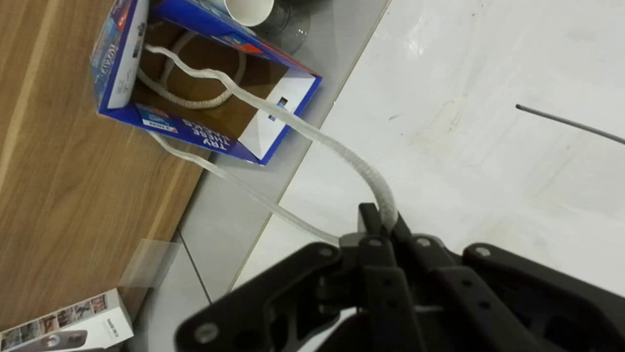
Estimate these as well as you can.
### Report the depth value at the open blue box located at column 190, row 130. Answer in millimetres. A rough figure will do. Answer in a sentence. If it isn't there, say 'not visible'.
Judging by eye, the open blue box located at column 190, row 130 is 503 mm from the camera.

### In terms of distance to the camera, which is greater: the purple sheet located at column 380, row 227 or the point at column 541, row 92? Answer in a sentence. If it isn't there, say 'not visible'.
not visible

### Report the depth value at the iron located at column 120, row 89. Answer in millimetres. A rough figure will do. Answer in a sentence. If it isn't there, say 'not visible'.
not visible

